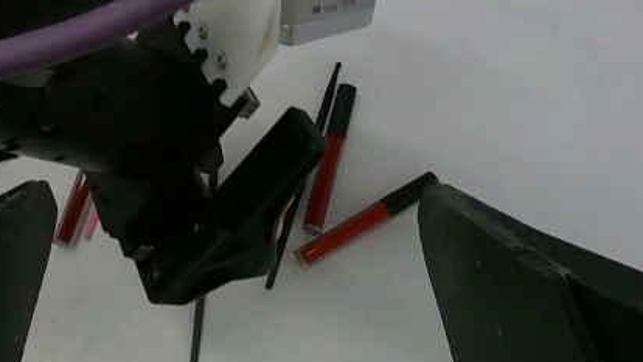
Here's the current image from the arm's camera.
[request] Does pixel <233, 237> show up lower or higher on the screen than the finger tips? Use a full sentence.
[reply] Pixel <233, 237> is lower in the frame.
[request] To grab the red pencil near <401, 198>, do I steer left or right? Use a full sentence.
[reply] Horizontally, the red pencil near <401, 198> is offset from the gripper to the right.
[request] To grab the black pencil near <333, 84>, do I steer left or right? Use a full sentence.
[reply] Horizontally, the black pencil near <333, 84> is offset from the gripper to the right.
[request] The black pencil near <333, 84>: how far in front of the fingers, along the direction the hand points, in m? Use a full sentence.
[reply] The approach depth from the fingertips to the black pencil near <333, 84> is about 0.210 m.
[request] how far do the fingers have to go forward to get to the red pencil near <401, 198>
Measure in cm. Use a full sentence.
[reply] Only counting the approach direction, the red pencil near <401, 198> is forward of the fingertip plane by 12.9 cm.
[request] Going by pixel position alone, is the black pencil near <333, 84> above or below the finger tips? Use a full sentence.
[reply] In the photo, the black pencil near <333, 84> is above the finger tips.
